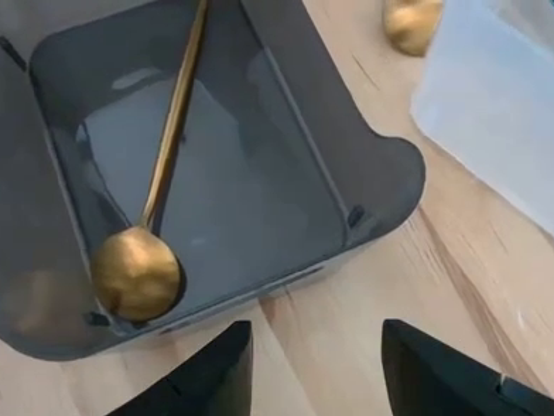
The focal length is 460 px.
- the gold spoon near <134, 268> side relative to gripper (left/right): left
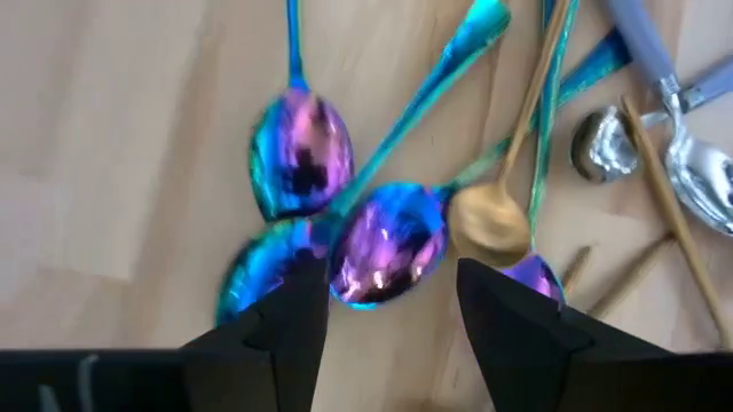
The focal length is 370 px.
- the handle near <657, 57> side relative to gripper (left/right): right
